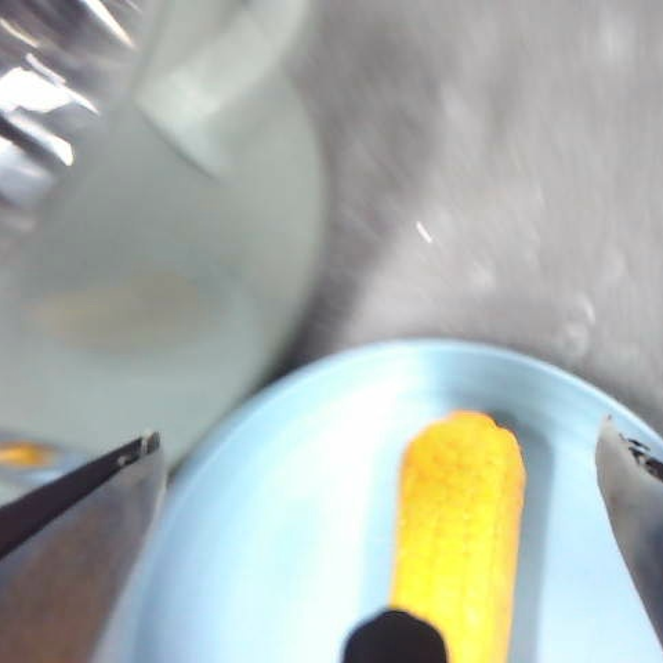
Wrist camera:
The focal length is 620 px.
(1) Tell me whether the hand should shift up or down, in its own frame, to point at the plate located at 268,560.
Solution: Go down.
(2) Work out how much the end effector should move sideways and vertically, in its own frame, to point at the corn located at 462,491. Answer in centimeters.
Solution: Go 2 centimeters right and 4 centimeters down.
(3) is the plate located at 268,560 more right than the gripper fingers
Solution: Nope
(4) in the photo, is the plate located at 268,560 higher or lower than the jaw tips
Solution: The plate located at 268,560 is lower in the photo.
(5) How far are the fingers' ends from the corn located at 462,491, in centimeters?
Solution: roughly 6 centimeters
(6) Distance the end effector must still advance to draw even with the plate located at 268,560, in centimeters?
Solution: Estimated 7 centimeters.
